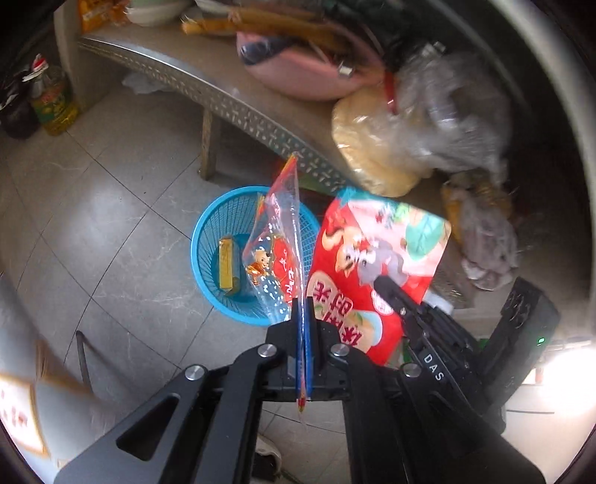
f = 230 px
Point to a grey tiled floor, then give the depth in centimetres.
column 112, row 209, 47 cm
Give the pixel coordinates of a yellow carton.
column 226, row 268
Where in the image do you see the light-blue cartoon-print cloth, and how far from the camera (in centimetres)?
There isn't a light-blue cartoon-print cloth in this view.
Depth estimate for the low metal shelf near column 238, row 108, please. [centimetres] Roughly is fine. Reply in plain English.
Estimated at 29 cm.
